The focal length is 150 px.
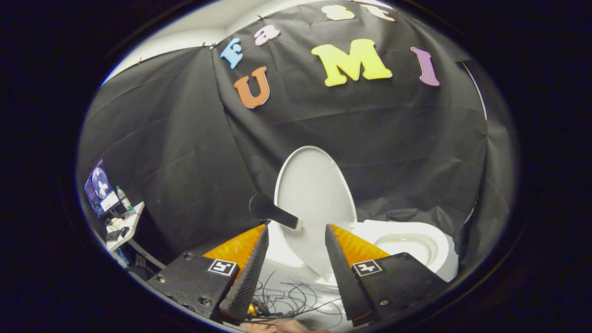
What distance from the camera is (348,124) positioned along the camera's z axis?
2.806ft

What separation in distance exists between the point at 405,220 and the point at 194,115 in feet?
6.515

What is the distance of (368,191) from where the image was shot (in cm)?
105.8

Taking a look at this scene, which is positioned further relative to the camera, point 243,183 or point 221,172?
point 243,183

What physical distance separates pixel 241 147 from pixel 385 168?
3.786 ft

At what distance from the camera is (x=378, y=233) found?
46.7 cm

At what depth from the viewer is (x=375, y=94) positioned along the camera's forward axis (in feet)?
2.188

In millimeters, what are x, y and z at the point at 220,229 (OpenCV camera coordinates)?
(-695, 611, 1055)

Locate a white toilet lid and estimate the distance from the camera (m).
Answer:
[314, 194], 0.386 m

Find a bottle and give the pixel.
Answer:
(123, 198)

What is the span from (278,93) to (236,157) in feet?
2.184

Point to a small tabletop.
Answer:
(127,222)

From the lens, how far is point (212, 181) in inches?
39.45

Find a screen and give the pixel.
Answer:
(99, 187)

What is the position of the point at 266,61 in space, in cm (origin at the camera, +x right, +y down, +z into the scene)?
(-24.2, -87.0, 76.4)

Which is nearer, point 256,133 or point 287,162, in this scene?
point 287,162

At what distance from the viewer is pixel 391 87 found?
592 mm

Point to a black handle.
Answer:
[273,210]

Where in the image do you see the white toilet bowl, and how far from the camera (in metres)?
(411, 245), 0.440 metres

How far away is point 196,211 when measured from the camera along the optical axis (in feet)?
2.968

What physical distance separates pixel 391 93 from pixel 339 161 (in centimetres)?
63.9

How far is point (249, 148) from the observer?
123.8 centimetres

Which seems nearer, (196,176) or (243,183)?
(196,176)
